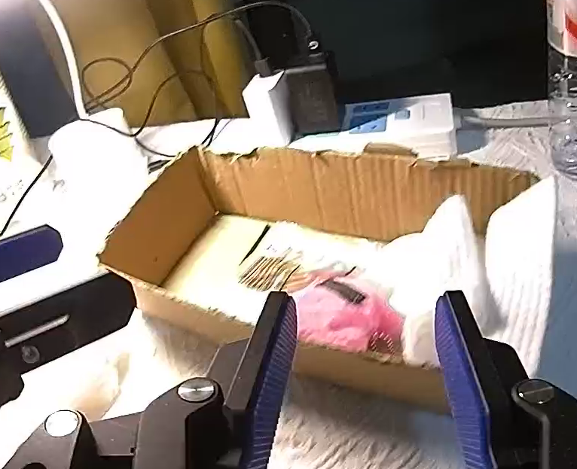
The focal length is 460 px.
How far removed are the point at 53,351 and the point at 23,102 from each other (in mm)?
663

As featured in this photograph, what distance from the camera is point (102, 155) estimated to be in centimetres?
45.3

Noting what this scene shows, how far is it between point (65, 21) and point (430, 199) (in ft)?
1.71

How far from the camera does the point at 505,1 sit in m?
0.68

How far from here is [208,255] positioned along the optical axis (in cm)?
35.6

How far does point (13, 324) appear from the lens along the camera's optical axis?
10.9 centimetres

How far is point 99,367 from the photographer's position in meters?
0.27

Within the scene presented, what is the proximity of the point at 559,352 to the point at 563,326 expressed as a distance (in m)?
0.02

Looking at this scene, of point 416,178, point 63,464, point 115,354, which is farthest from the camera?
point 115,354

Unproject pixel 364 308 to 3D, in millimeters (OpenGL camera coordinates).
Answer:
(38, -38, -232)

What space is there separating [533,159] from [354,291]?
0.704ft

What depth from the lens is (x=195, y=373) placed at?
28.2 centimetres

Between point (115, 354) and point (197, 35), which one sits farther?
point (197, 35)

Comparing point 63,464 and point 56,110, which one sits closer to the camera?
point 63,464

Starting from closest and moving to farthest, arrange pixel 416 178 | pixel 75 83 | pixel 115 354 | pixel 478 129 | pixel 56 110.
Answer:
pixel 416 178 → pixel 115 354 → pixel 478 129 → pixel 75 83 → pixel 56 110

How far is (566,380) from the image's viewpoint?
20.2cm

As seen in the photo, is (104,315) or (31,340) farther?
(104,315)

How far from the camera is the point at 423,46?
2.510 ft

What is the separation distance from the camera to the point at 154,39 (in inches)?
22.78

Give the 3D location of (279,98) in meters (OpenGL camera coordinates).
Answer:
(-0.010, 0.117, -0.390)

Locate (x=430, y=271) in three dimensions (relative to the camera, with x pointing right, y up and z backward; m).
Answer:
(0.064, -0.017, -0.203)

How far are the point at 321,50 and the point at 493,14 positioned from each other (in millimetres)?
522

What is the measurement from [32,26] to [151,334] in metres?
0.50
